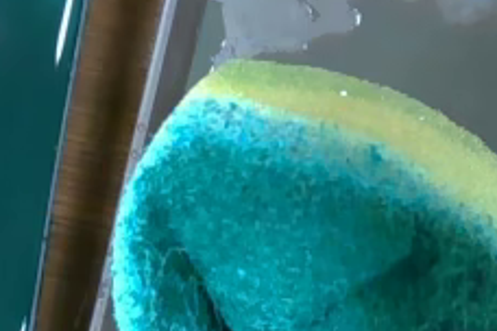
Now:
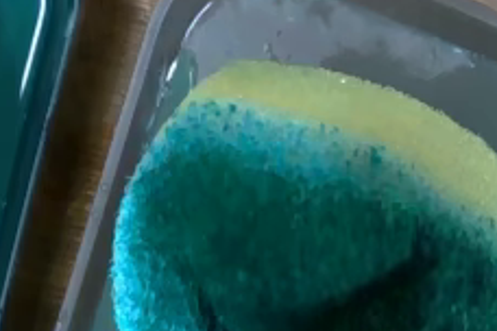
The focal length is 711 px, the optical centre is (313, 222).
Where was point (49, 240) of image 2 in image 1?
[98, 184]
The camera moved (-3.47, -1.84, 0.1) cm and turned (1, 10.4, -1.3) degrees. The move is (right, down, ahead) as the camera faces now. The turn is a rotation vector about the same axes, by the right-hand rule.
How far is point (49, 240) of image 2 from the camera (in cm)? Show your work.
Same point in image 1: (98, 184)
Lens distortion: small
Without the rotation = (98, 184) rotated by (-1, -10.4, 1.3) degrees = (-52, 187)
Shift in x = -52 - 49 = -101 px
Pixels from centre = -52 - 313 = -365 px
Depth = (focal length * move right - pixels from centre * move ahead) / shift = (711 * (-3.47) - (-365) * 0.1) / (-101) = (-2467.17 - (-36.5)) / (-101) = -2430.67 / (-101) = 24.1 cm
